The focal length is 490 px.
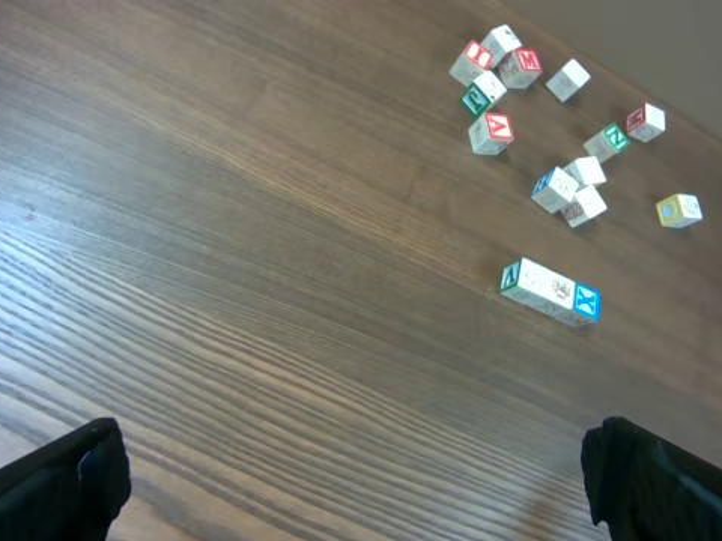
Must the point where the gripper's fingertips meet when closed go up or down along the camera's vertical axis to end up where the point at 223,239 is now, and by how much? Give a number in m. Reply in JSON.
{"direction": "up", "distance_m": 0.058}

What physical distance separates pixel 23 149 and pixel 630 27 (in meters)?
0.651

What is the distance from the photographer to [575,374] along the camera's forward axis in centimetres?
45.8

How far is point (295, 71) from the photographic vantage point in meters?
0.461

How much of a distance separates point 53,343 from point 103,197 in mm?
111

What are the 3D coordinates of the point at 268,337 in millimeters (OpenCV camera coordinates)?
(-70, 51, 372)

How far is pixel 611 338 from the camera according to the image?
1.598 ft

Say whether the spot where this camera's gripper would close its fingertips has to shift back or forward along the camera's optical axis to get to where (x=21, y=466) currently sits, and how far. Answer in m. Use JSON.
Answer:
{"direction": "back", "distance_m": 0.024}

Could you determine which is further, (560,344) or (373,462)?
(560,344)

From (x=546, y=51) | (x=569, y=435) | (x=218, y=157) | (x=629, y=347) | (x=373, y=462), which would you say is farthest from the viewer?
(x=546, y=51)

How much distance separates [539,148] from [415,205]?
0.608 feet

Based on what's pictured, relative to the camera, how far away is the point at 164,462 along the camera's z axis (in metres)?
0.323

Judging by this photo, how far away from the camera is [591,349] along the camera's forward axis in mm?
474

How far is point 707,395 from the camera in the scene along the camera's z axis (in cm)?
51.0

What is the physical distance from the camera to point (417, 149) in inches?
18.78

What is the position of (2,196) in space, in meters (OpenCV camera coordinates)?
(-0.252, -0.052, 0.341)

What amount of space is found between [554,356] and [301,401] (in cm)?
24.4

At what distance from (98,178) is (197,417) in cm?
19.3

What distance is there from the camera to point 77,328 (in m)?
0.330

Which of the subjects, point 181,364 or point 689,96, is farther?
point 689,96

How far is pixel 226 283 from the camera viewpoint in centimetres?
37.4

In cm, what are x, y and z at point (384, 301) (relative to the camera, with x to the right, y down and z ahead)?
(2.0, 2.6, 41.3)

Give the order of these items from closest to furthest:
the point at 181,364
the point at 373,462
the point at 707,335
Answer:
the point at 181,364
the point at 373,462
the point at 707,335

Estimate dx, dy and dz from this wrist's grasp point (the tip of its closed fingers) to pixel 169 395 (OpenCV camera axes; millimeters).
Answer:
(-132, 53, 241)

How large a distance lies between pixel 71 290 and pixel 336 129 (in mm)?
257

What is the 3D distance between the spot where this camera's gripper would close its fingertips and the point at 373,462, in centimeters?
29.5
